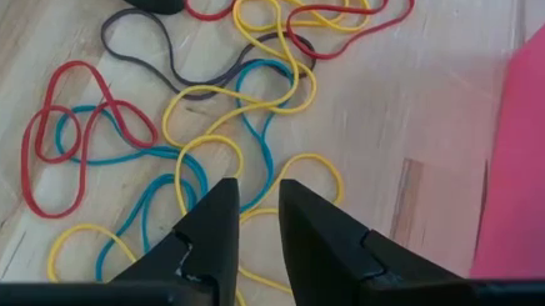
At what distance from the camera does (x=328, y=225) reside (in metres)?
0.081

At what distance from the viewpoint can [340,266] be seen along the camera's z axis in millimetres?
71

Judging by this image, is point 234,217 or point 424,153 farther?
point 424,153

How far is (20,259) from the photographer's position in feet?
0.606

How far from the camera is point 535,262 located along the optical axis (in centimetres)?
17.0

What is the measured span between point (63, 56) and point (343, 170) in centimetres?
16.7

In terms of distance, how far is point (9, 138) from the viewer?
0.199 meters

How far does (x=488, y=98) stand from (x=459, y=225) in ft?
0.257

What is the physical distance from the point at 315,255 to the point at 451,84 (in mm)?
198

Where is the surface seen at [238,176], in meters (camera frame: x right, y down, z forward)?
(-0.018, 0.012, 0.211)

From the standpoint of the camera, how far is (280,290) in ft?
0.654

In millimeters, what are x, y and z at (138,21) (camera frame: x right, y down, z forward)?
(-79, -77, 229)

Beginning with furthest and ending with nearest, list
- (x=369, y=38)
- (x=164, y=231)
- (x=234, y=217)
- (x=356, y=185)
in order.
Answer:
(x=369, y=38) → (x=356, y=185) → (x=164, y=231) → (x=234, y=217)

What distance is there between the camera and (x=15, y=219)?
18.9 centimetres

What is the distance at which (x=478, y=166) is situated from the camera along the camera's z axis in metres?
0.233

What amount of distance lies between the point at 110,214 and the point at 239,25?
12.7 cm

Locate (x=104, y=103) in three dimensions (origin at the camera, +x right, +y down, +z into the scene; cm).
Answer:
(-8.9, -2.7, 20.8)

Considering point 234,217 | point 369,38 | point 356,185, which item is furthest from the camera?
point 369,38

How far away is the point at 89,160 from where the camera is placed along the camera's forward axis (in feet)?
0.658

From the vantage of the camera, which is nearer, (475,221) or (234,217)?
(234,217)

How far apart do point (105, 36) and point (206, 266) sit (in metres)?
0.201

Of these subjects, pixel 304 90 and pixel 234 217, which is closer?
pixel 234 217

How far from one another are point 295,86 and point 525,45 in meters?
0.133
